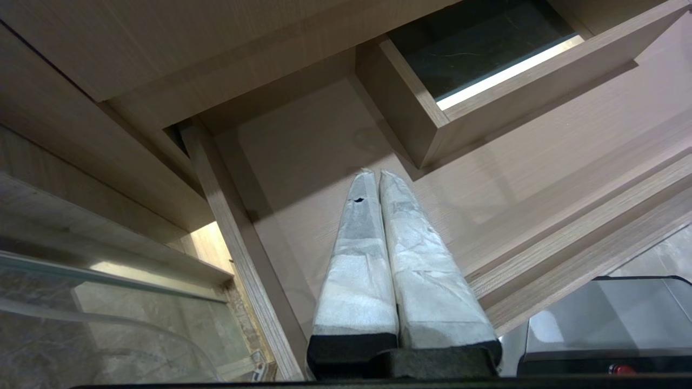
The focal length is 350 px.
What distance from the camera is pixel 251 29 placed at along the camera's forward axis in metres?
0.293

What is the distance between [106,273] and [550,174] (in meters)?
0.588

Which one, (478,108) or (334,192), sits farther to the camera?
(334,192)

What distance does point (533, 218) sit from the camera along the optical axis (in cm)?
49.7

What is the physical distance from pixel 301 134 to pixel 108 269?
312mm

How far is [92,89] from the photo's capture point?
0.884ft

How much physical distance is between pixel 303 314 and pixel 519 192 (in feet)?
1.158

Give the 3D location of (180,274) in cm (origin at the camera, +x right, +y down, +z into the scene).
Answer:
(-24.6, 10.8, 52.1)

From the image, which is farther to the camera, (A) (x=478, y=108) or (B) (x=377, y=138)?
(B) (x=377, y=138)

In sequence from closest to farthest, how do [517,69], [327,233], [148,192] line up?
[148,192], [327,233], [517,69]

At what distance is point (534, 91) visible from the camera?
1.557ft

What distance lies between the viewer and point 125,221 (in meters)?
0.373

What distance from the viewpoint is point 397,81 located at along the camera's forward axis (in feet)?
1.517

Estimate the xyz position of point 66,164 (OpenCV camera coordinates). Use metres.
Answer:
(-0.256, -0.034, 0.318)

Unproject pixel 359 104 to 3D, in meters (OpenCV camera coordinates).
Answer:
(0.022, -0.159, 0.569)

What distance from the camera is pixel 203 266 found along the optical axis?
55.4 centimetres

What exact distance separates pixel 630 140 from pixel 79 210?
0.728m

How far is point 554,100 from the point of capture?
1.813ft

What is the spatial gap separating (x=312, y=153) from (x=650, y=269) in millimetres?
511

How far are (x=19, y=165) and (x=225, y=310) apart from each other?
0.436 m

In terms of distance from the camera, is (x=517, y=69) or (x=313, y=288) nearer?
(x=313, y=288)

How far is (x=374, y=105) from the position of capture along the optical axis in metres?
0.566

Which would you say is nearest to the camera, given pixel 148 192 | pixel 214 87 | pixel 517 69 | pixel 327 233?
pixel 214 87
